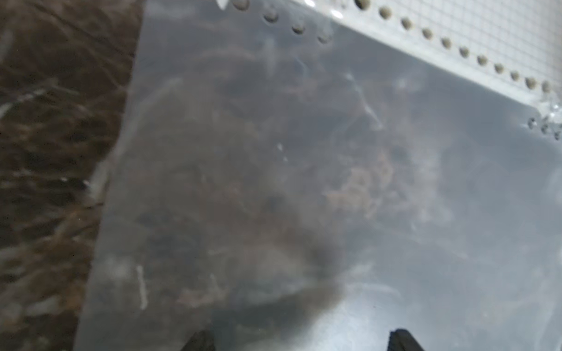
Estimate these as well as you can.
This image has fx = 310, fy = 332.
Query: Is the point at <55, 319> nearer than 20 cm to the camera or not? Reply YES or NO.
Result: YES
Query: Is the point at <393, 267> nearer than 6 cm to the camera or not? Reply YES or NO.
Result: NO
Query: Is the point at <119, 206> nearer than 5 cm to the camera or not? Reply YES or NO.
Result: NO
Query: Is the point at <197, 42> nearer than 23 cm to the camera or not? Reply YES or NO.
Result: YES
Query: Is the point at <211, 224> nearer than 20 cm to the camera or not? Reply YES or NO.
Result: YES
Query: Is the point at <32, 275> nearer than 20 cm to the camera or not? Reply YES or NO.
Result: YES
